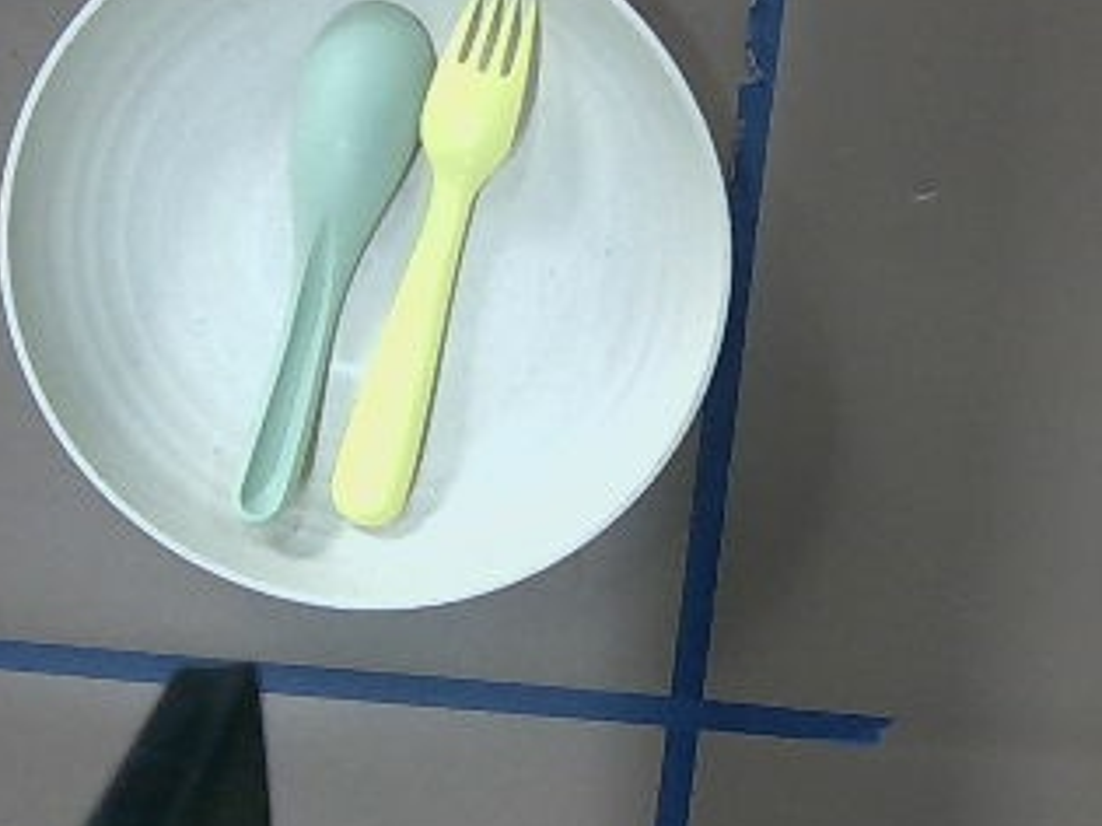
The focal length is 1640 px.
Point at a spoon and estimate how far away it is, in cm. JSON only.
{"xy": [369, 71], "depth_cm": 43.9}
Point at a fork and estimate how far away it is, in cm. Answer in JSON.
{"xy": [470, 120], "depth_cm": 43.9}
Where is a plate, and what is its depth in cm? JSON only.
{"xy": [141, 194], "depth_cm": 45.1}
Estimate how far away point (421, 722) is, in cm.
49.2
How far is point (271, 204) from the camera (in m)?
0.46
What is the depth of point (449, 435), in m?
0.47
